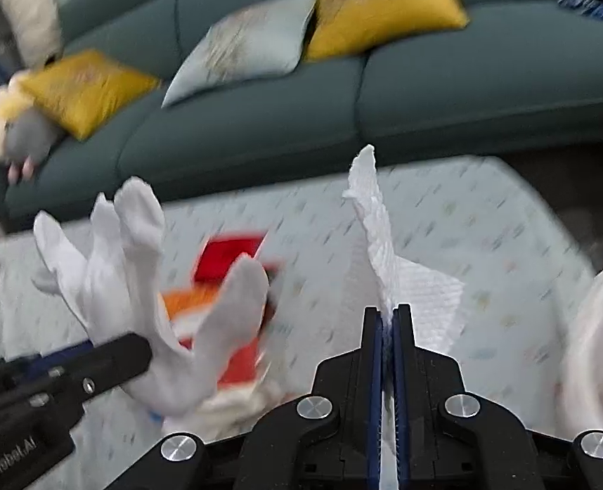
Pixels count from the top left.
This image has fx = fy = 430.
- Find the depth of the surface at 520,131. Answer in meters.
= 0.844
- The surface at 24,158 is how far from the surface at 592,13? Answer in meters.
= 1.823
- Of the surface at 578,84 and the surface at 422,254, which has the smaller depth?
= surface at 422,254
- depth from camera for the surface at 236,186
Answer in meters.
= 1.098
- So how far away from us is the surface at 24,158 in this picture? Answer in meters.
= 1.317
- What's the depth to the surface at 352,1? Answer in meters.
= 1.036
- Give me the range from the camera to the surface at 592,13. Answer in meters.
= 0.811
